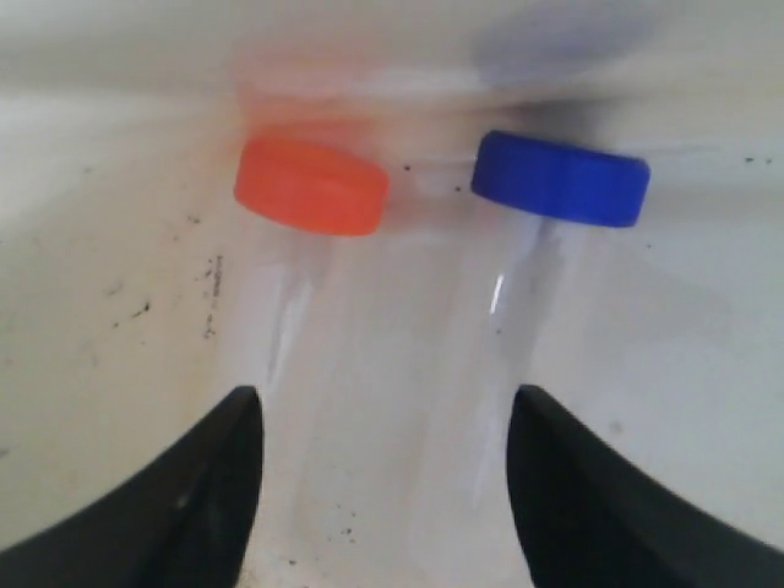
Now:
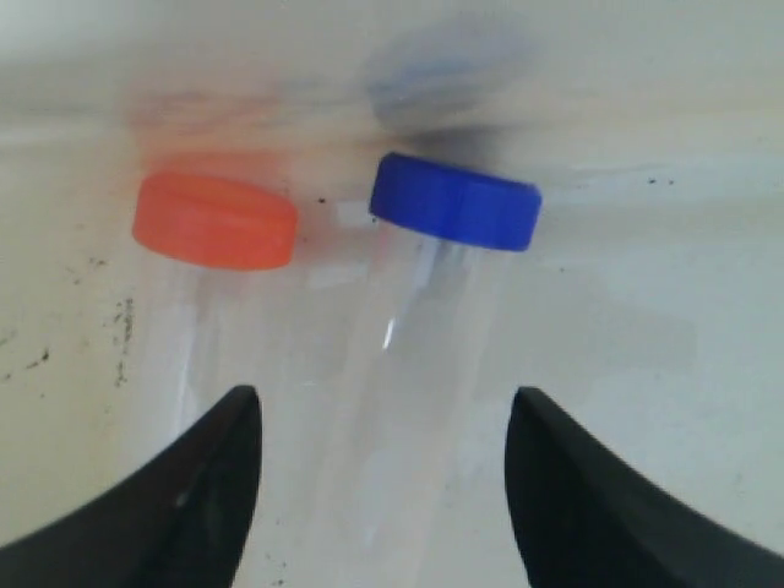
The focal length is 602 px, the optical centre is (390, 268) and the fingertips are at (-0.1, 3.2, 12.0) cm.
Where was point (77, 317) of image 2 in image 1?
[174, 272]
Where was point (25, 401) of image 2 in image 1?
[128, 347]
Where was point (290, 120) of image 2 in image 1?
[389, 91]
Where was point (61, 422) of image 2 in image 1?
[157, 369]
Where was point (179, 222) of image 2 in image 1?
[278, 186]
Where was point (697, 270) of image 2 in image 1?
out of view
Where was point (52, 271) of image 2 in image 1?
[156, 226]
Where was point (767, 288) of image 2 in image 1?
out of view
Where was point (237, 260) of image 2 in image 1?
[329, 225]
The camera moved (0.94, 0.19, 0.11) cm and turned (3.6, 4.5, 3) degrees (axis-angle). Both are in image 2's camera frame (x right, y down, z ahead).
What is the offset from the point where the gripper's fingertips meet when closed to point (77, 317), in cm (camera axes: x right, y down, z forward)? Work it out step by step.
In image 1: (174, 272)
Lens distortion: small
Without the rotation = (174, 272) rotated by (-3.6, -4.5, -3) degrees = (120, 324)
Shift in x = 120 − 77 = 43 px
Pixels from centre = 120 − 390 = -270 px
Depth = (focal length × move right − pixels from centre × move ahead) / shift = (602 × 0.94 − (-270) × 0.11) / 43 = (565.88 − (-29.7)) / 43 = 595.58 / 43 = 13.9 cm
Right of the camera = (x − centre x) × depth / focal length = (77 − 390) × 13.9 / 602 = -7.2 cm
Down from the camera = (y − centre y) × depth / focal length = (317 − 268) × 13.9 / 602 = 1.1 cm
Offset = (right, down, depth) − fingertips = (-7.2, 1.1, 13.9) − (-0.1, 3.2, 12.0) = (-7.1, -2.1, 1.9) cm
Is that point where the fingertips would close? no
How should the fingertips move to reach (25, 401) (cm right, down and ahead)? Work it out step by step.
In image 1: (128, 347)
Lens distortion: small
Without the rotation = (128, 347) rotated by (-3.6, -4.5, -3) degrees = (72, 405)
Shift in x = 72 − 25 = 47 px
Pixels from centre = 72 − 390 = -318 px
Depth = (focal length × move right − pixels from centre × move ahead) / shift = (602 × 0.94 − (-318) × 0.11) / 47 = (565.88 − (-34.98)) / 47 = 600.86 / 47 = 12.8 cm
Right of the camera = (x − centre x) × depth / focal length = (25 − 390) × 12.8 / 602 = -7.8 cm
Down from the camera = (y − centre y) × depth / focal length = (401 − 268) × 12.8 / 602 = 2.8 cm
Offset = (right, down, depth) − fingertips = (-7.8, 2.8, 12.8) − (-0.1, 3.2, 12.0) = (-7.7, -0.4, 0.8) cm
Is that point where the fingertips would close? no
